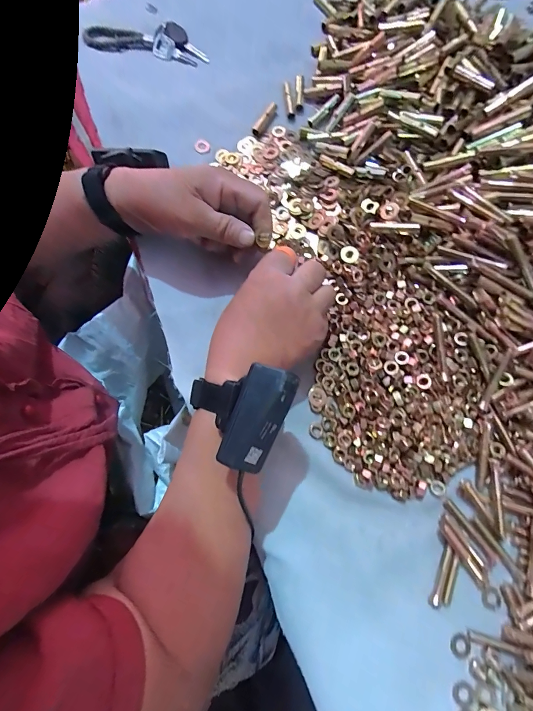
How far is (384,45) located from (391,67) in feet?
0.159

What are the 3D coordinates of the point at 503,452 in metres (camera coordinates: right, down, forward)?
(0.205, 0.084, 0.293)

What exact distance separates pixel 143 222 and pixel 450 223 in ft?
0.910

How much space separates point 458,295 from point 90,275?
1.335 feet

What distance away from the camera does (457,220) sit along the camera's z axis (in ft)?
1.002

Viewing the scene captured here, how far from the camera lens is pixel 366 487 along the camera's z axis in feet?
0.951

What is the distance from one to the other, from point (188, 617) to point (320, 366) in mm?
213

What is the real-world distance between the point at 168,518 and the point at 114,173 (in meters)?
0.289

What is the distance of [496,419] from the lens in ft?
0.975

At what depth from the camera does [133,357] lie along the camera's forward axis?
0.447 m

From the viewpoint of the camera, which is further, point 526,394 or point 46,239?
point 46,239

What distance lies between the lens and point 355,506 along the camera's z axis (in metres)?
0.285

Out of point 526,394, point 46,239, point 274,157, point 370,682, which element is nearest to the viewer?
point 370,682

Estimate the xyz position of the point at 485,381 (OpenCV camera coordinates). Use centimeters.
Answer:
(19.6, 2.3, 30.2)

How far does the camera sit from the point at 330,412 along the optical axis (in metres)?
0.306

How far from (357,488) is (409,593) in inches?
3.38

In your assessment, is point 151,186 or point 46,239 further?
point 46,239

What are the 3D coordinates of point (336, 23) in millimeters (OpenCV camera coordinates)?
(83, -395, 401)

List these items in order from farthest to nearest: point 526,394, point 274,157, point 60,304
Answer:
point 60,304, point 274,157, point 526,394

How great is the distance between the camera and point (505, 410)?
29.3 centimetres

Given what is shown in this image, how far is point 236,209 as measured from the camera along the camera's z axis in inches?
11.76

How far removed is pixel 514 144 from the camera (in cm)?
29.5
